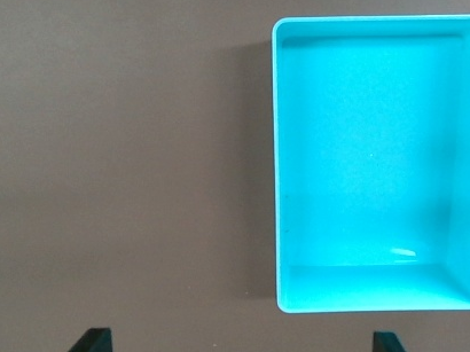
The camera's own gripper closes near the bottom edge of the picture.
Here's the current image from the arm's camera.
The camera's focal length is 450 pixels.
In which lateral direction, left or right, does the turquoise bin at (391, 103) sit relative to the gripper?

right

in my own camera frame should I move up or down so I'm pointing straight at the turquoise bin at (391, 103)

up

If we only count the gripper's forward direction, how far is the turquoise bin at (391, 103) from the fingertips? Use centimetres. No need to be exact. Leave out the unit.

39

